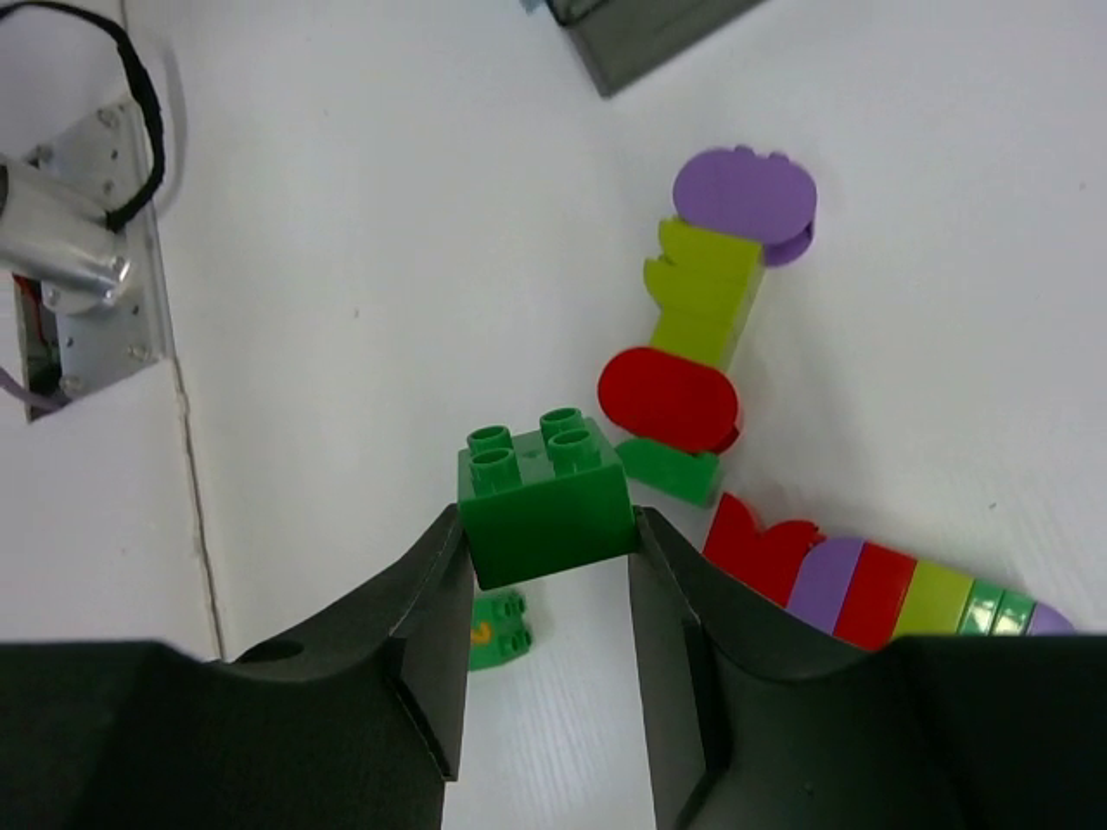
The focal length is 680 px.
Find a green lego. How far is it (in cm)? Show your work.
Position in the image: (543, 497)
Opposite edges: (460, 515), (623, 474)
Apparent size = √((623 − 460)² + (515 − 474)²) = 168 px
True size ≈ 3.1 cm
Depth = focal length × true size ÷ apparent size = 680 × 3.1 ÷ 168 = 12.5 cm
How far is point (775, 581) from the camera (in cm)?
27.1
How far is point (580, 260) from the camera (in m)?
0.35
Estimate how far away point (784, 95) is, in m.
0.33
